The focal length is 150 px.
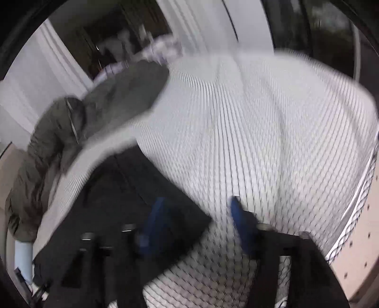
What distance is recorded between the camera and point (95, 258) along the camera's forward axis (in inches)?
1.86

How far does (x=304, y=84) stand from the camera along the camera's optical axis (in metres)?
0.221

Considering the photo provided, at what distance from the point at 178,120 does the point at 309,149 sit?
27.4 cm

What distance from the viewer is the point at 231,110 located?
0.274 m

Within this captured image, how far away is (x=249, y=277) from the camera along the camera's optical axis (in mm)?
112

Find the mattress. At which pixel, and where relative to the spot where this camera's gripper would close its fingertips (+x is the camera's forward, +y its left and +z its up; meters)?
(260, 130), offset (0.090, -0.107, 0.086)

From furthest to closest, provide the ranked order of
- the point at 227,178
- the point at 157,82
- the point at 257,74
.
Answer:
the point at 157,82, the point at 257,74, the point at 227,178

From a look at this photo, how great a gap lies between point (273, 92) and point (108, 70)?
124.8cm

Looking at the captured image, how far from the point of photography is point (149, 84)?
55.8cm

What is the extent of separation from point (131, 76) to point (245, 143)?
794 millimetres

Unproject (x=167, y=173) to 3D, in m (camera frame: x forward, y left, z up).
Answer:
(0.242, 0.046, -0.022)

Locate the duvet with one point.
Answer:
(59, 142)

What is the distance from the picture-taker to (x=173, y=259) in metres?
0.150

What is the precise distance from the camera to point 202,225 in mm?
168

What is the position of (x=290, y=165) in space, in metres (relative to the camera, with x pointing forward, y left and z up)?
(0.169, -0.130, -0.007)

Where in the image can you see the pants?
(118,201)

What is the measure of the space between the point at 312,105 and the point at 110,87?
3.102 feet

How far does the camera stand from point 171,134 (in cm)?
30.5

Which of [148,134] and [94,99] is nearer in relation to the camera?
[148,134]

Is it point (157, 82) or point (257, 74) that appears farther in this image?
point (157, 82)
